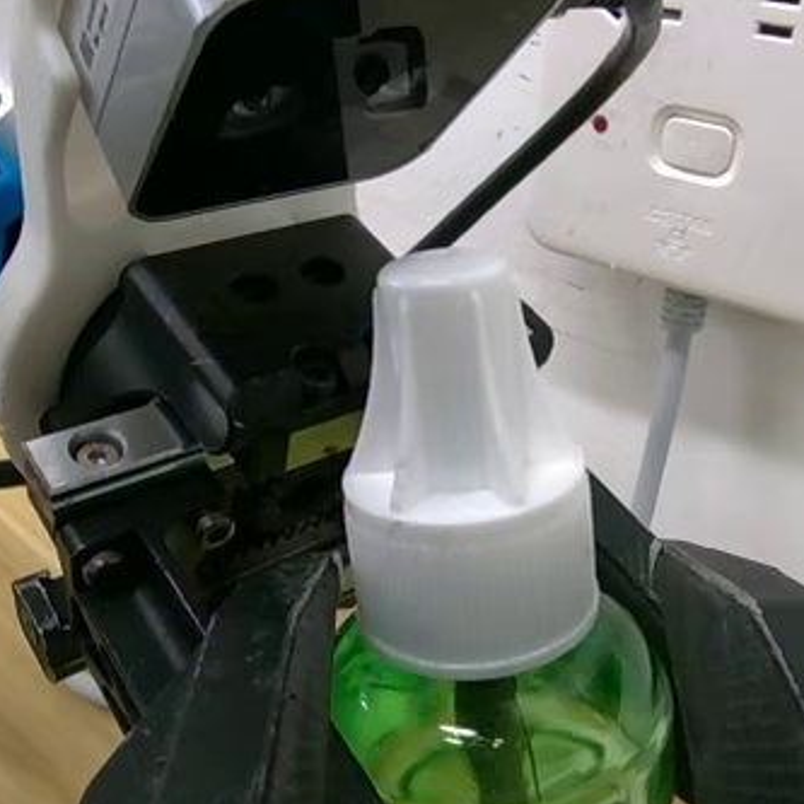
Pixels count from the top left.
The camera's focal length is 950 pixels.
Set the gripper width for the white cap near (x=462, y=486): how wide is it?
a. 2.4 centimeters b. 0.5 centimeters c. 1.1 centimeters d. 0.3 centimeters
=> a. 2.4 centimeters
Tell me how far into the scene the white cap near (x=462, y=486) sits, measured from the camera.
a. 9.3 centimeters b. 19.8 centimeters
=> a. 9.3 centimeters
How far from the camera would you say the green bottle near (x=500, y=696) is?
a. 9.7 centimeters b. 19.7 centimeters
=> a. 9.7 centimeters
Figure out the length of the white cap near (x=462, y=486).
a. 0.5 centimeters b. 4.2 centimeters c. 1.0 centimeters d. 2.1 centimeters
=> b. 4.2 centimeters
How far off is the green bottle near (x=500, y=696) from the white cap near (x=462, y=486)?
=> 2.2 centimeters.
